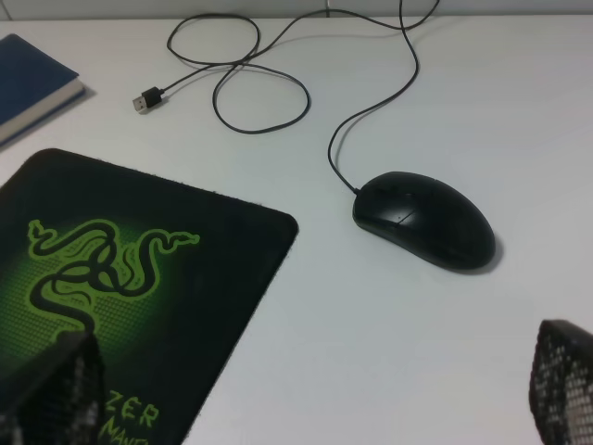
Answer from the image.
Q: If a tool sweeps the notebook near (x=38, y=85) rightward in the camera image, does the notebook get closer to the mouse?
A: yes
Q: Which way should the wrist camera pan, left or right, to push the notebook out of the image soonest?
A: right
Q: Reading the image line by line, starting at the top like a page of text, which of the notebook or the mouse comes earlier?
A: the notebook
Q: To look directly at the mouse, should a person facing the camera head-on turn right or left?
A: left
